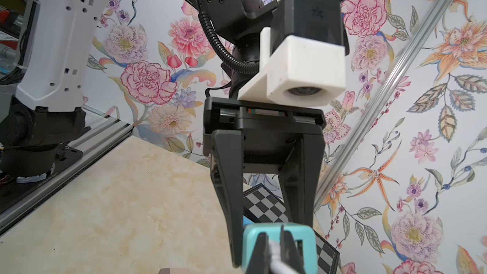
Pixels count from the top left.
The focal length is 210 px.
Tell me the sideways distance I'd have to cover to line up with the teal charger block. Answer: right: 0.6 inches
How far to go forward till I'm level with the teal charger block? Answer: 0.7 inches
